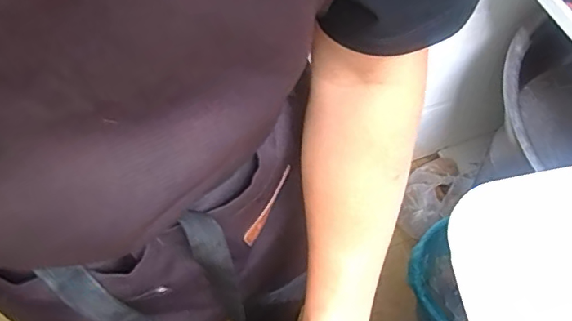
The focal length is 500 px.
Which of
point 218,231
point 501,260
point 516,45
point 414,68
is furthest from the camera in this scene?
point 516,45

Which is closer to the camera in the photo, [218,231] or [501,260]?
[218,231]

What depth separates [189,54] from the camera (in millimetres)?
217

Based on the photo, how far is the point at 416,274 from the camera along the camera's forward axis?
97.7cm

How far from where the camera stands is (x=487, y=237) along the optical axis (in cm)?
46.1

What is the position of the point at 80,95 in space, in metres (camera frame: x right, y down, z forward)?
(-0.081, -0.025, 0.224)

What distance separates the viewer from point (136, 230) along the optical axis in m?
0.270

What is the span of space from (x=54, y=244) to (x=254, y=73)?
0.411ft

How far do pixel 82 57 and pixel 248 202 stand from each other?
0.200m

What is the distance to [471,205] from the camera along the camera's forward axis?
453 mm

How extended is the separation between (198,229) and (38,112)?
0.467 feet

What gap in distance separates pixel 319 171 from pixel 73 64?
0.200 metres

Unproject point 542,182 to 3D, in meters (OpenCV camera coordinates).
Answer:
(0.248, 0.020, 0.456)

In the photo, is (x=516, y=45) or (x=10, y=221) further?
(x=516, y=45)

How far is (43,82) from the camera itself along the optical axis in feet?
0.709

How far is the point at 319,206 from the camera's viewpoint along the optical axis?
1.257ft

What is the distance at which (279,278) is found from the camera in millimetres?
627

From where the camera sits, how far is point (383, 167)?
354mm

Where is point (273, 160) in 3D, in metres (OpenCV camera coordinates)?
(-0.008, 0.001, 0.391)

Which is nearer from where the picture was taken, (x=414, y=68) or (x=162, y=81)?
(x=162, y=81)

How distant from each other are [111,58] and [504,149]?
3.004 ft

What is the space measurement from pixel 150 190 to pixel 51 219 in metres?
0.044

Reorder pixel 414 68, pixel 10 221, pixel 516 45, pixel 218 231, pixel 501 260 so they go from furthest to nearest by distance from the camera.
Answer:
pixel 516 45 > pixel 501 260 > pixel 218 231 > pixel 414 68 > pixel 10 221
